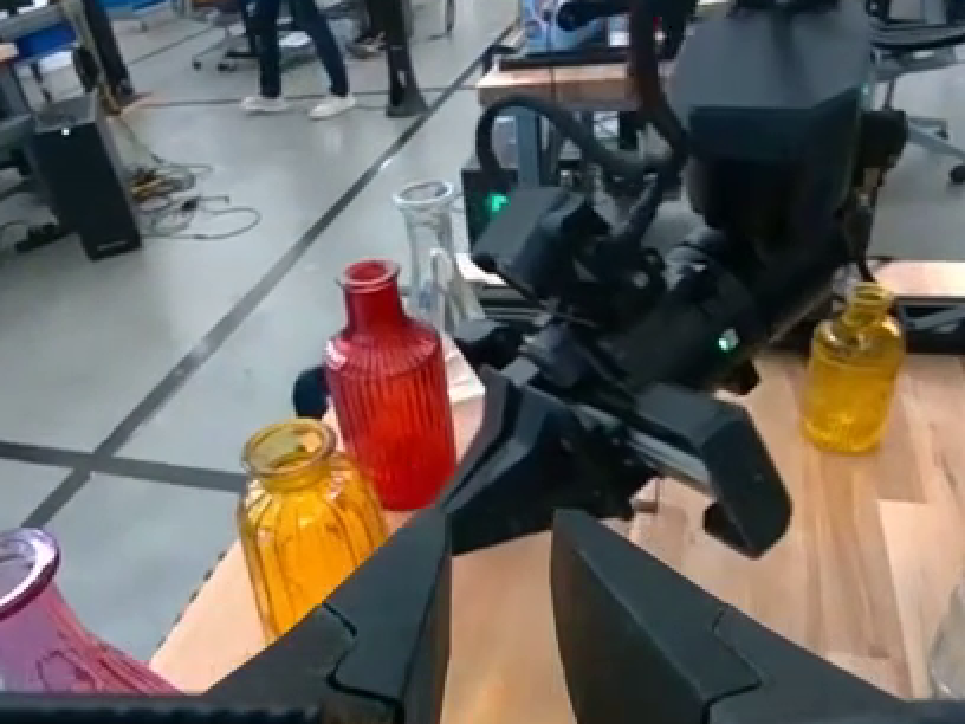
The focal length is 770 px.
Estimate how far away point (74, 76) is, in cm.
385.4
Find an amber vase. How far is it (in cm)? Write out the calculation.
Location: (311, 524)
Opposite edges: (243, 539), (378, 506)
Span in the image = √((378 - 243)² + (539 - 506)²) = 139 px
Actual span ≈ 5.3 cm
Depth = focal length × actual span / span in the image = 770 × 5.3 / 139 = 29.4 cm
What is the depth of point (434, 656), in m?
0.076
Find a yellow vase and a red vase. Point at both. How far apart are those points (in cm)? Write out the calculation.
Yellow vase: at (857, 348), depth ≈ 56.9 cm
Red vase: at (384, 365), depth ≈ 36.7 cm
Offset in the image plane ≈ 33.9 cm
Depth offset = 56.9 - 36.7 = 20.2 cm
Distance = √(offset in the image plane² + depth offset²) = √(33.9² + 20.2²) = 39.5 cm
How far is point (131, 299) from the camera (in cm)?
316.8
